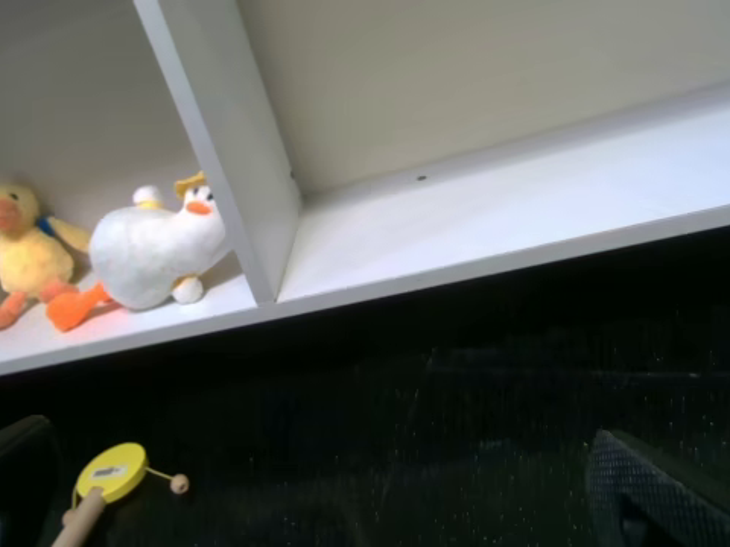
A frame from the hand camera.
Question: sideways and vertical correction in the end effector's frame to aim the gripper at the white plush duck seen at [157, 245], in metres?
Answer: Left: 0.100 m; down: 0.069 m

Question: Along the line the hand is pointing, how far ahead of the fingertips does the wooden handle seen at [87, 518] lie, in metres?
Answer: 0.129 m

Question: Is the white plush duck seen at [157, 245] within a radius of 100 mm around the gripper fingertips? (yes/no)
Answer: No

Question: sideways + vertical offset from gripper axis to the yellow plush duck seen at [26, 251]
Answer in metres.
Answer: Left: 0.248 m; down: 0.117 m

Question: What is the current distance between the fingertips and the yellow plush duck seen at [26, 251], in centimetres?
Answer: 42.6 cm

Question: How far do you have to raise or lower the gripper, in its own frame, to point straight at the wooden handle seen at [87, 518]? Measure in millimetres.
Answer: Down: 210 mm

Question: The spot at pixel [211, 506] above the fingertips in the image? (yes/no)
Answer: No

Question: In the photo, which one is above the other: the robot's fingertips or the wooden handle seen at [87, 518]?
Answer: The robot's fingertips

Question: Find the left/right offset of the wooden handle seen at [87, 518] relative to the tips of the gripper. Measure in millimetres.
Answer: Left: 135 mm

